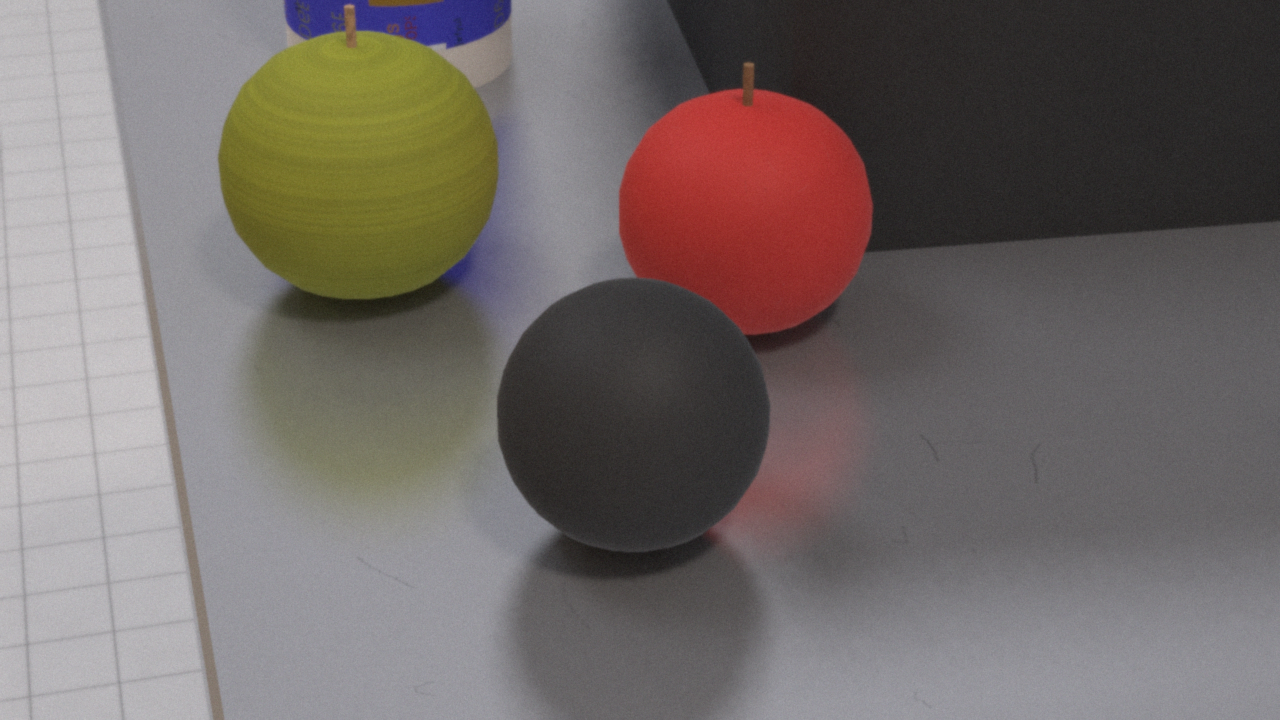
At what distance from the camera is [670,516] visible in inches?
18.07

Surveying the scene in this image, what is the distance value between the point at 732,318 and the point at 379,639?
13.0 centimetres

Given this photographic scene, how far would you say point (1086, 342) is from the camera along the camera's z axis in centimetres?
56.1

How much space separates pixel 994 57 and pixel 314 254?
177 millimetres

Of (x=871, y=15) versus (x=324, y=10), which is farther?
(x=324, y=10)

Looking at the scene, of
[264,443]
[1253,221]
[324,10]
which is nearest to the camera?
[264,443]

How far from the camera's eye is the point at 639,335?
0.454m

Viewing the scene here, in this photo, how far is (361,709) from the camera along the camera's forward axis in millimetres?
440

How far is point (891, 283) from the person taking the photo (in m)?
0.586

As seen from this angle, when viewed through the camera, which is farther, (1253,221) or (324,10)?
(324,10)

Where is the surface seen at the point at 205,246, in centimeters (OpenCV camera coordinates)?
(-11.4, -3.0, 60.3)

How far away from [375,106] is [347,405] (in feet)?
0.232

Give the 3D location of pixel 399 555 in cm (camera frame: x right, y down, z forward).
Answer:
(-5.0, 4.1, 48.3)

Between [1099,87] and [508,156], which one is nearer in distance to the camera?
[1099,87]

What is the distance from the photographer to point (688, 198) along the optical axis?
1.744ft

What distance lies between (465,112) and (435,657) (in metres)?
0.156

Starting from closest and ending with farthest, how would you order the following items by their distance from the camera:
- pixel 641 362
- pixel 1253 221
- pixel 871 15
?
pixel 641 362, pixel 871 15, pixel 1253 221

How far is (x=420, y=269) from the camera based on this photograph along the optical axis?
0.558m

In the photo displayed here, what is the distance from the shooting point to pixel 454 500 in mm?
501

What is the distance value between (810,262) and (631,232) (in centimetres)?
4.4

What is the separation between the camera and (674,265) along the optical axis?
53.7cm

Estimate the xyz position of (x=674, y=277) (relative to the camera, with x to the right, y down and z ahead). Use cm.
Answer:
(0.8, -1.9, 53.9)
